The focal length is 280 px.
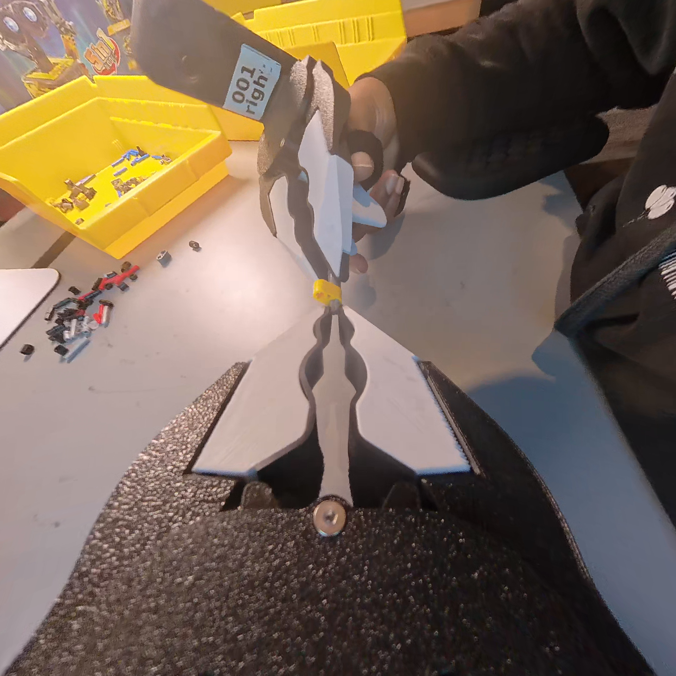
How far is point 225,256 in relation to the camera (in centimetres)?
30.2

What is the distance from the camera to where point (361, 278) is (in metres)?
0.250

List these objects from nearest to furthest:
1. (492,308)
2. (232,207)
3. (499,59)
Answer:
(492,308) → (499,59) → (232,207)

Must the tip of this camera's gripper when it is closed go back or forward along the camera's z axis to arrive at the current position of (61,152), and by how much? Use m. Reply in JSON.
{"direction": "forward", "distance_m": 0.284}

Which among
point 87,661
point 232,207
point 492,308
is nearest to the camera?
point 87,661

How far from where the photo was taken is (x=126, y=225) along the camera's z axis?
308mm

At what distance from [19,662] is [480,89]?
15.02 inches

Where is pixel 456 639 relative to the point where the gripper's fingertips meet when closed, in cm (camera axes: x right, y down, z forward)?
(1.6, 5.6, -11.4)

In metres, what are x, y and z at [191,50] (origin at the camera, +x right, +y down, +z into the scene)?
(-0.084, -0.164, 0.162)

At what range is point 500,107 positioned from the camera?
0.863 ft

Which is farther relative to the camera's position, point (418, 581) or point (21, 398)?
point (21, 398)

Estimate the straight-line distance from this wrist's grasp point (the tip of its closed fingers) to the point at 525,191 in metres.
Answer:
0.250

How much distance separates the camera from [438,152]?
307mm

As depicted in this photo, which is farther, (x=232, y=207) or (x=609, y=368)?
(x=232, y=207)

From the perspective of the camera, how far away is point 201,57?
16.6cm

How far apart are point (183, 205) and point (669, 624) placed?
19.91 inches

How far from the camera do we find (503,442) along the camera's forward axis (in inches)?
2.77

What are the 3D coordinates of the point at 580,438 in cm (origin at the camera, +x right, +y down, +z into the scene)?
(13.5, 5.6, 15.7)

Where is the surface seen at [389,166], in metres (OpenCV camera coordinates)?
(0.048, -0.158, 0.261)

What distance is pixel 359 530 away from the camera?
0.051 m

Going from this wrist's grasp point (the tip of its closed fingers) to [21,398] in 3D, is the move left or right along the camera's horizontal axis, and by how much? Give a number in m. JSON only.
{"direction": "left", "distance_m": 0.273}

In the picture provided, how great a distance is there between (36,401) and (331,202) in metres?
0.295

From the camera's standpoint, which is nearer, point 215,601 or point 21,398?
point 215,601

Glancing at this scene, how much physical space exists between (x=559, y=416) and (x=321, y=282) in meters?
0.157

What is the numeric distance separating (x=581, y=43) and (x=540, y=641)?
1.266 feet

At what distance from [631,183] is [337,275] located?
0.600 ft

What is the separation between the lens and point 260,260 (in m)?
0.289
